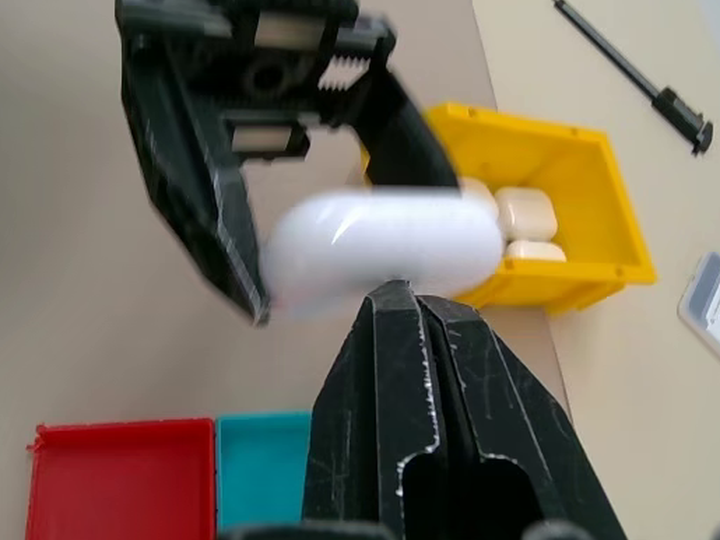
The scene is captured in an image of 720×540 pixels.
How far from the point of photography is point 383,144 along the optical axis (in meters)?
0.174

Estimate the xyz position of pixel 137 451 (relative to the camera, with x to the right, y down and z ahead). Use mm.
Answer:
(-105, 86, 263)

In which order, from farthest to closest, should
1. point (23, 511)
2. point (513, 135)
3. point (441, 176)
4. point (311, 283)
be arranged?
point (513, 135)
point (23, 511)
point (441, 176)
point (311, 283)

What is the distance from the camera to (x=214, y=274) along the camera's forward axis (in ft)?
0.388

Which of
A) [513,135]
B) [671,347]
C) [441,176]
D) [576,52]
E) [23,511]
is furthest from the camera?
[576,52]

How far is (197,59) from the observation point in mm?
140

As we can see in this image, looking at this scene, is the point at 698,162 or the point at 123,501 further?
the point at 698,162

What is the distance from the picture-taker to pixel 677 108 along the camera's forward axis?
58.3 centimetres

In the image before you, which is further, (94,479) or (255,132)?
(94,479)

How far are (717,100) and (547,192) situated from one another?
1.293 ft

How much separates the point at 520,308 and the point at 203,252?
31.4 cm

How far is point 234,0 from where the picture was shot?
0.131 metres

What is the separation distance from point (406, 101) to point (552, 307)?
259 millimetres

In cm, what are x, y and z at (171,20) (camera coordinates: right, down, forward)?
(-4.4, -5.8, 13.0)

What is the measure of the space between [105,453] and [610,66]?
0.589m

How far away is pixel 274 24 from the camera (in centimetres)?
14.0

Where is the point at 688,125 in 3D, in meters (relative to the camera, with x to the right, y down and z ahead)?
(0.354, -0.156, 0.584)

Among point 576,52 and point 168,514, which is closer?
point 168,514

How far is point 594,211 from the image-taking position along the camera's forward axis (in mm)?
395

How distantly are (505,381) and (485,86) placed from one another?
0.458 metres

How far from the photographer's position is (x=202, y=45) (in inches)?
5.39

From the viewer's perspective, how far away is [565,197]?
416 mm
